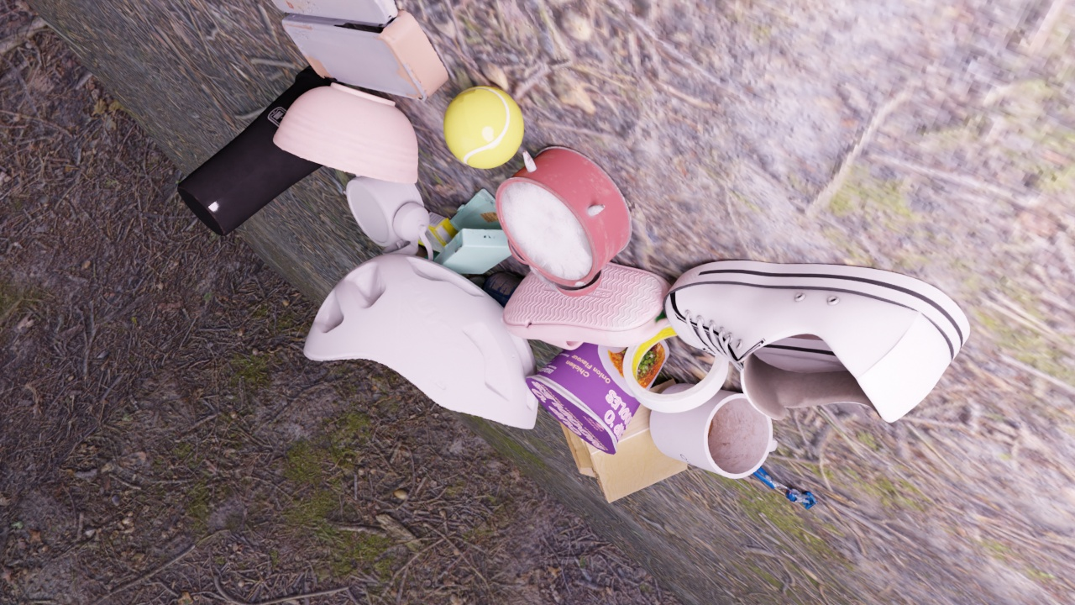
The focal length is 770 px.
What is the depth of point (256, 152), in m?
0.831
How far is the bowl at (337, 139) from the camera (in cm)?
80.0
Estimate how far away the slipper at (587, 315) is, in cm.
74.8
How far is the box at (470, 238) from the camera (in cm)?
91.3
